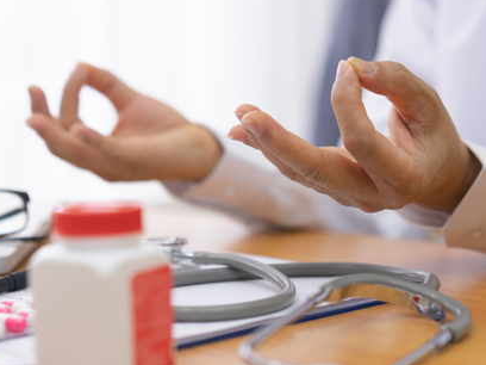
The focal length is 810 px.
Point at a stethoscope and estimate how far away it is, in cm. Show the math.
Position in the image: (332, 290)
Opposite edges: (175, 307), (466, 333)
Span in pixels = sqrt((466 - 175)^2 + (333 - 307)^2) = 292 px
Real span ≈ 16.8 cm
Distance from the camera = focal length * real span / span in pixels = 810 * 16.8 / 292 = 46.6 cm
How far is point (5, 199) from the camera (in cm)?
72.3
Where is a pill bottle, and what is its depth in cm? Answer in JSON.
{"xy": [100, 304], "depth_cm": 35.0}
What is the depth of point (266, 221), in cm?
92.4
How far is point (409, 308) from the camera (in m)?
0.49
